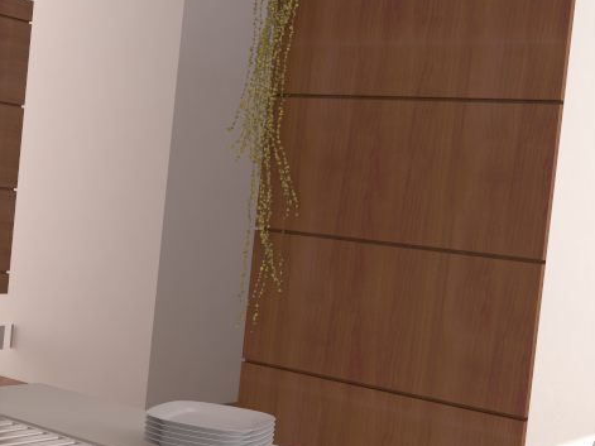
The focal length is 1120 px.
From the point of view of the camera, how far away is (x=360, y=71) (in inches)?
126

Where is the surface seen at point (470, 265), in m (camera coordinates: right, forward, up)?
(0.45, 2.98, -0.11)

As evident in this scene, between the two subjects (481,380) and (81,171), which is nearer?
(481,380)

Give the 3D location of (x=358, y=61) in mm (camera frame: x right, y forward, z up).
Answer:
(168, 3193, 455)

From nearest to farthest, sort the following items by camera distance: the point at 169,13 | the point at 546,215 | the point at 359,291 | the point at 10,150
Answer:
1. the point at 546,215
2. the point at 359,291
3. the point at 10,150
4. the point at 169,13

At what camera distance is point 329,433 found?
10.5 feet

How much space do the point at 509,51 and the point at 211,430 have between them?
4.64 ft

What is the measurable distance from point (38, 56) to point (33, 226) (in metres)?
0.99

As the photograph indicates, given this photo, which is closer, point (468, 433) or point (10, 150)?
point (468, 433)

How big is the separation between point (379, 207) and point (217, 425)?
1181 millimetres

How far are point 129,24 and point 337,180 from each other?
3142mm

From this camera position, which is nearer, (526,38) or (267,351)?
(526,38)

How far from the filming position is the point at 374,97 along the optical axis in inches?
125

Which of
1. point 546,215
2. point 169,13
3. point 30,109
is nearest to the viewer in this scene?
point 546,215

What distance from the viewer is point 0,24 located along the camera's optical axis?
4364 millimetres

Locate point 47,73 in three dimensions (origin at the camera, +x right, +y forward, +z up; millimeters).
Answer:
(-1440, 6377, 859)

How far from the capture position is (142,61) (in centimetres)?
597

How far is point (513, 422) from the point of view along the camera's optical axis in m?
2.89

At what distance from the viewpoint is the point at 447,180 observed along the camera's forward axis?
119 inches

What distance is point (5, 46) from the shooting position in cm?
439

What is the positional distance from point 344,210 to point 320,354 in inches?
16.5

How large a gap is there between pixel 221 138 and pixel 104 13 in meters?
0.95

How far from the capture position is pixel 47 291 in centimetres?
631
